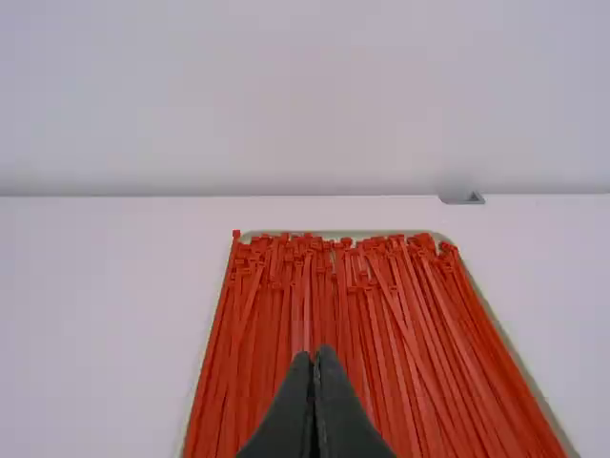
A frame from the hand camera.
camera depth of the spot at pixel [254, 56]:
48 cm.
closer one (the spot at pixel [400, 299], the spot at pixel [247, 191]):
The spot at pixel [400, 299].
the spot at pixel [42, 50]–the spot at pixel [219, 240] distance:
33 cm.
